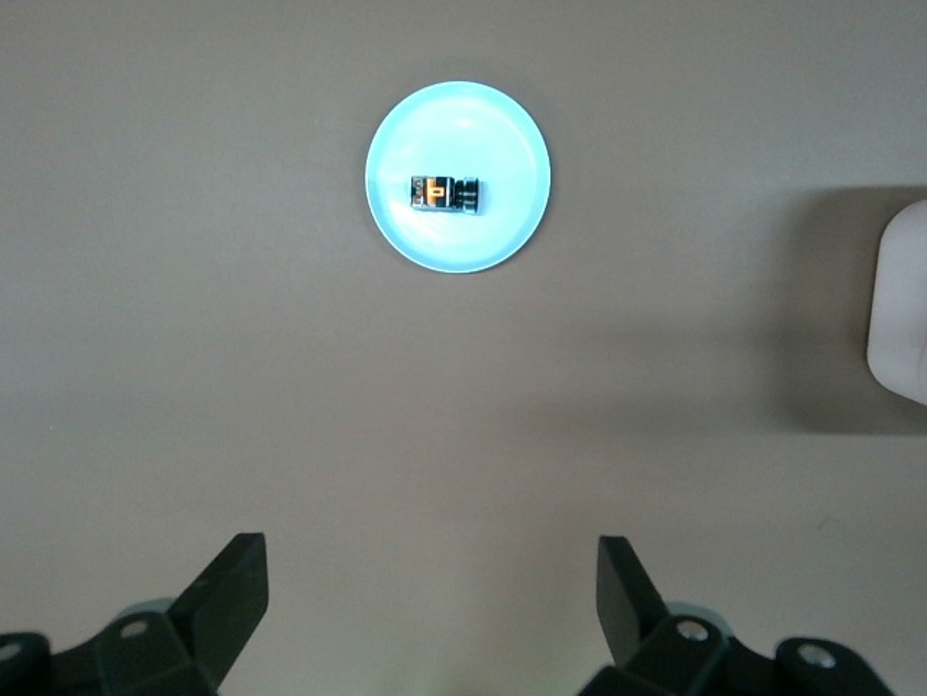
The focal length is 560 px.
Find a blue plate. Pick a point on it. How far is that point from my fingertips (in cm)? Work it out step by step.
Where the fingertips would meet: at (432, 566), depth ≈ 16.4 cm
Blue plate: at (452, 129), depth ≈ 56.5 cm
Forward = object depth − fingertip depth = 56.5 − 16.4 = 40.1 cm
Right of the fingertips ≈ -0.5 cm
Down from the fingertips ≈ -28.8 cm
Total distance = √(forward² + right² + down²) = √(40.1² + (-0.5)² + (-28.8)²) = 49.4 cm
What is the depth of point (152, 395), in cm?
62.8
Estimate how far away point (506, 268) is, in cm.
59.0
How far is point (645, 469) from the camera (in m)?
0.618
